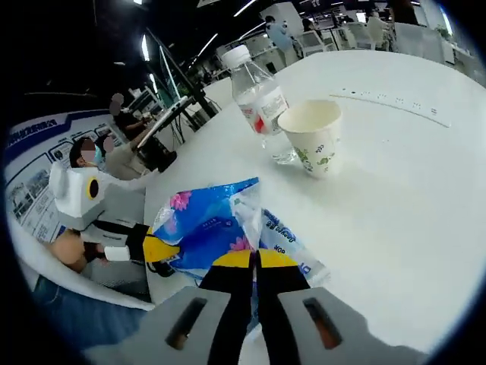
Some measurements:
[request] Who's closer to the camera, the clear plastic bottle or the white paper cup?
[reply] That would be the white paper cup.
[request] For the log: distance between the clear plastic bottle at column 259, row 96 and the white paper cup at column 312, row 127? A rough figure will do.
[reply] I get 71 millimetres.
